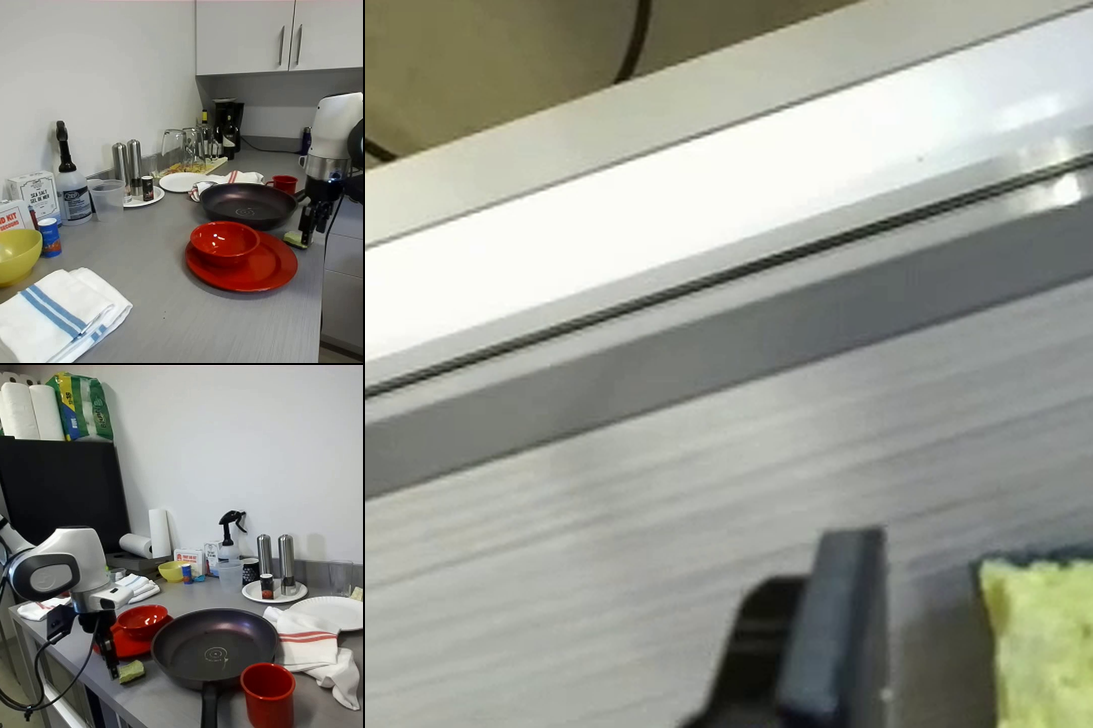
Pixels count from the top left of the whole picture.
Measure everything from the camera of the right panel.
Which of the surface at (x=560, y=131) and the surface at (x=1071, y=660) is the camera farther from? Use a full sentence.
Comparing how far the surface at (x=560, y=131) and the surface at (x=1071, y=660) are from the camera, the farther is the surface at (x=560, y=131).
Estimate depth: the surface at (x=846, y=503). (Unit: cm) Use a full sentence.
Along the camera's viewing axis, the surface at (x=846, y=503) is 19.3 cm out.
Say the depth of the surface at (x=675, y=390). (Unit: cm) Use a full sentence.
The surface at (x=675, y=390) appears at a camera distance of 19.5 cm.
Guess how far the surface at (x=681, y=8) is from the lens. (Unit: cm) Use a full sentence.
Seen from the camera, the surface at (x=681, y=8) lies at a depth of 109.3 cm.
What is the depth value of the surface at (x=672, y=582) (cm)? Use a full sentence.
The distance from the camera to the surface at (x=672, y=582) is 20.2 cm.
